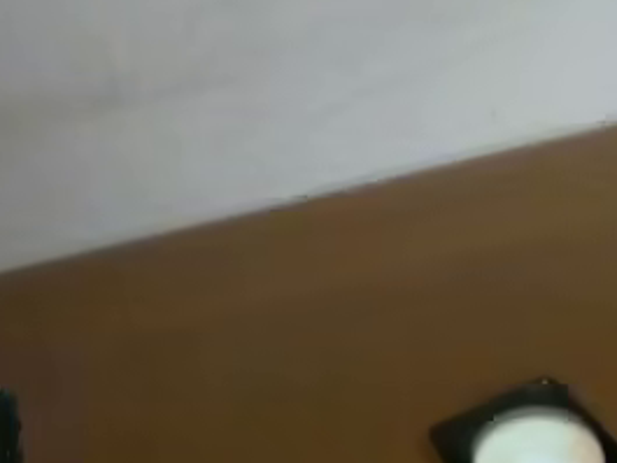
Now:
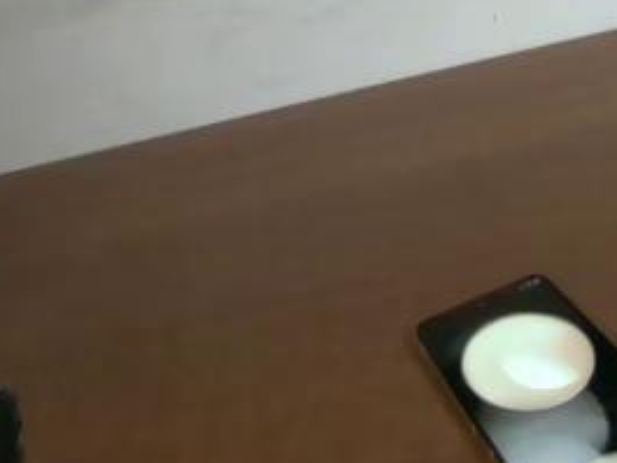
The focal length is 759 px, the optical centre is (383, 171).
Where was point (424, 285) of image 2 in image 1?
[435, 385]
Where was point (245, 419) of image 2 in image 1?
out of view
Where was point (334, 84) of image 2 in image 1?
[343, 177]
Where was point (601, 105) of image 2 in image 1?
[604, 200]
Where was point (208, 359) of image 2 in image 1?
[221, 462]
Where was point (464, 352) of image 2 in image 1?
[475, 454]
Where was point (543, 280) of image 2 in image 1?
[551, 382]
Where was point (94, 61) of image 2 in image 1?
[111, 157]
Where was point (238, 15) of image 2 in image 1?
[251, 112]
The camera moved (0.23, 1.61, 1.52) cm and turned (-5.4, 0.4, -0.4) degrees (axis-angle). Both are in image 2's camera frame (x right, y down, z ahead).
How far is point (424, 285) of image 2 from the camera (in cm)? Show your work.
In image 1: (435, 385)
Lens distortion: small
Corrected for the turn = (435, 385) rotated by (5.4, -0.4, 0.4) degrees = (427, 310)
Shift in y = 310 − 285 = 25 px
Pixels from centre = 310 − 171 = 139 px
Depth = (focal length × move down − pixels from centre × move ahead) / shift = (759 × 1.61 − 139 × 1.52) / 25 = (1221.99 − 211.28) / 25 = 1010.71 / 25 = 40.4 cm
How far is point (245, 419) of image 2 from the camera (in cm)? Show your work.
In image 1: out of view, so can't triangulate
Depth by eye ≈ 34.2 cm
